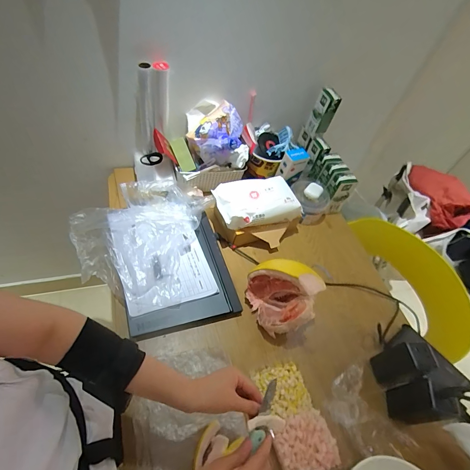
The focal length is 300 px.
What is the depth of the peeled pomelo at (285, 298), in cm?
67.9
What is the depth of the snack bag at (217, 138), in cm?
86.5
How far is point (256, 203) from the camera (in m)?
0.775
